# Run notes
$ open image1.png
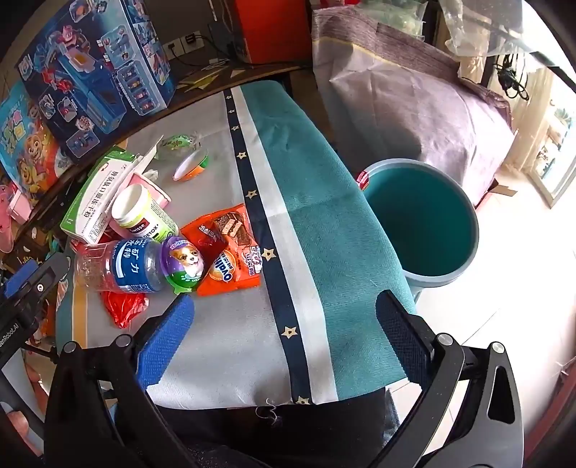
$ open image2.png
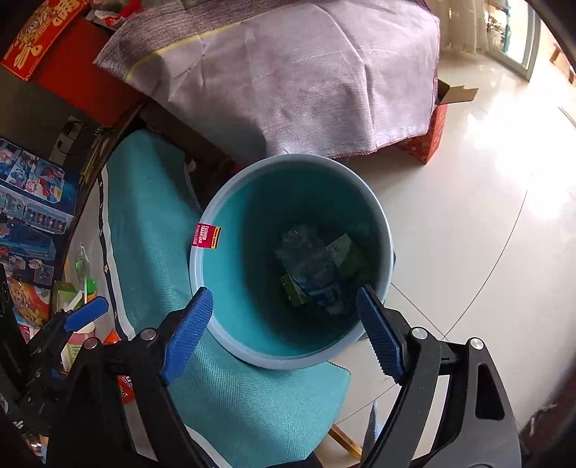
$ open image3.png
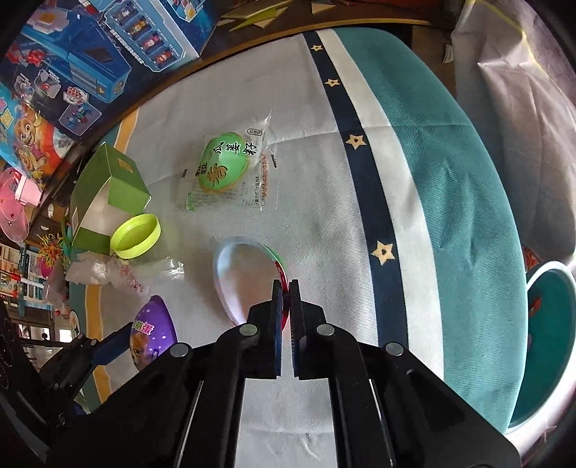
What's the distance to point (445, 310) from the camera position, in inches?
4.4 in

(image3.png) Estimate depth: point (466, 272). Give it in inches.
4.5 in

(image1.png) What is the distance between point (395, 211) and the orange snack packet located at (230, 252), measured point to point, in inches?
14.8 in

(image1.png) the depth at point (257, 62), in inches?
20.3 in

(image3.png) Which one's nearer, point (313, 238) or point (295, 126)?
Point (313, 238)

